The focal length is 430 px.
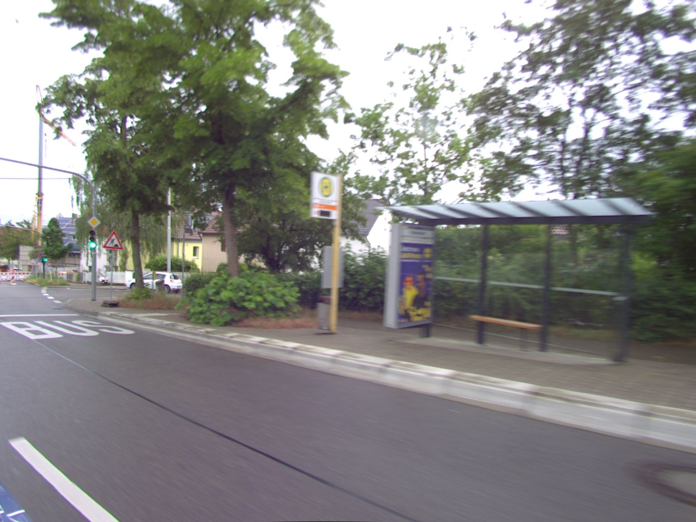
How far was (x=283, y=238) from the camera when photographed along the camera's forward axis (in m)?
18.5

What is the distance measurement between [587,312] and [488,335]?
339cm

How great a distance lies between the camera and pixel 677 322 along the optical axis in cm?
895

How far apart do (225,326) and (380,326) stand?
13.1ft

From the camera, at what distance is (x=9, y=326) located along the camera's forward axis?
10.7m

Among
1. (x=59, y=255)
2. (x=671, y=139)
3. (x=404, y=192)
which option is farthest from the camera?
(x=59, y=255)

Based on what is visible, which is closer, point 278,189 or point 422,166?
point 278,189

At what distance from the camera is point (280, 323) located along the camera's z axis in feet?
35.1

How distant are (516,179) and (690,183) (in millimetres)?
3270

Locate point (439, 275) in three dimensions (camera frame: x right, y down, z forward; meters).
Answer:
(1.96, 0.30, 9.51)

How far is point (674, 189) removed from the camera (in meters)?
8.73

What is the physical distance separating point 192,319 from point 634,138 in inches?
456

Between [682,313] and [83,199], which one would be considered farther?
[83,199]

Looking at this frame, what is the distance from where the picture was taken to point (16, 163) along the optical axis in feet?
56.6

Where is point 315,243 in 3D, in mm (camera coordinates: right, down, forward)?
(-1576, -787, 20500)

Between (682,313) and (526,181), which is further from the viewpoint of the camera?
(526,181)

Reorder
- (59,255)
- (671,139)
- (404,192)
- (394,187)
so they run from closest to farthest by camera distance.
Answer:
(671,139)
(394,187)
(404,192)
(59,255)

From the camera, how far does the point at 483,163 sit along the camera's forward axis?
1987 centimetres

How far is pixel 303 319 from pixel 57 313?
9.46m

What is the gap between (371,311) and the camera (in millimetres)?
14092

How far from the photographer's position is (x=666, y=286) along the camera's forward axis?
349 inches

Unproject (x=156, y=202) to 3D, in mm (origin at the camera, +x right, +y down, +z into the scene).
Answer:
(-7982, -2369, 17663)

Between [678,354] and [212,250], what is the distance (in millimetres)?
36084
